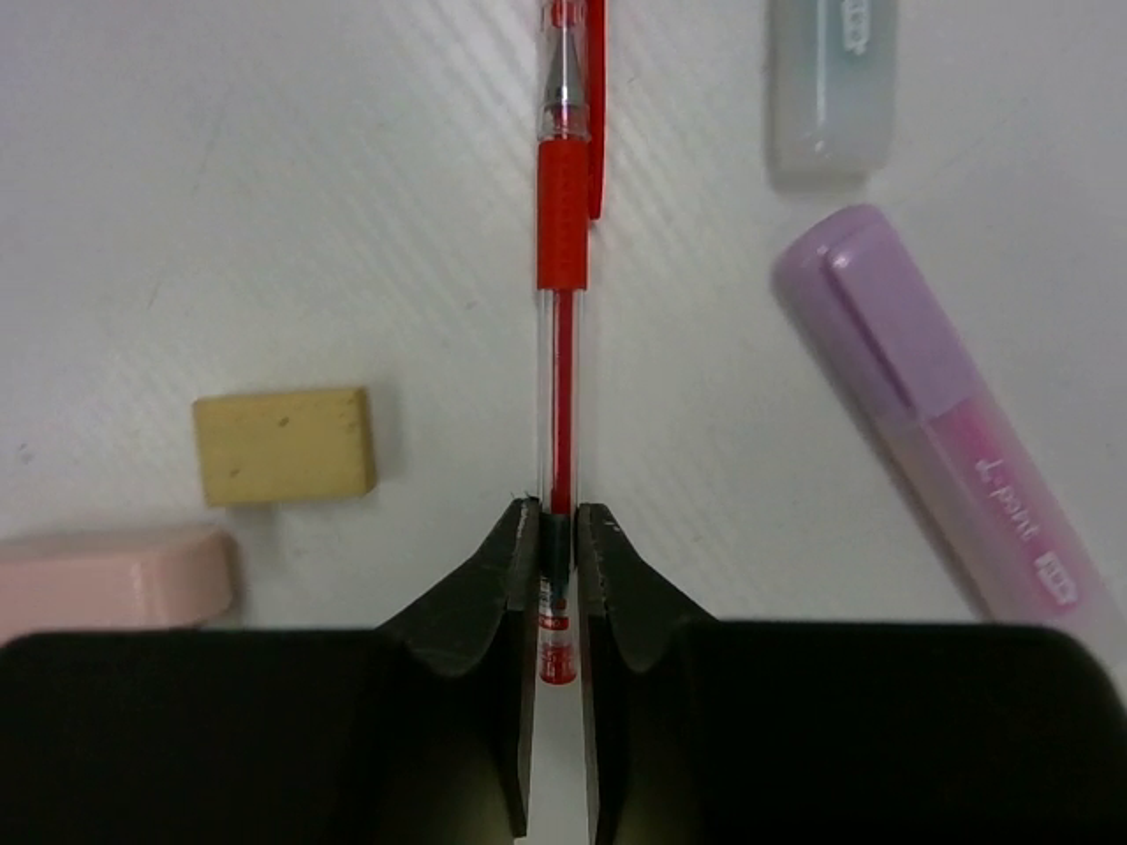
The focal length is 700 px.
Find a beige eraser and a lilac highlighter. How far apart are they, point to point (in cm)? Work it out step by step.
Beige eraser: at (286, 446), depth: about 13.5 cm
Lilac highlighter: at (951, 423), depth: about 14.0 cm
Difference in the image plane: about 13.4 cm
Depth difference = 14.0 - 13.5 = 0.5 cm
Distance = sqrt(difference in the image plane^2 + depth difference^2) = sqrt(13.4^2 + 0.5^2) = 13.4 cm
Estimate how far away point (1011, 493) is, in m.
0.145
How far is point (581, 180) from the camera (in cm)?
14.0
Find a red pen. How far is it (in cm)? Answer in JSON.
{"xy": [560, 300], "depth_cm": 14.5}
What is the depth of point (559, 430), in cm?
14.8
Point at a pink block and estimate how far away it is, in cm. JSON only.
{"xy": [106, 581], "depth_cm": 12.5}
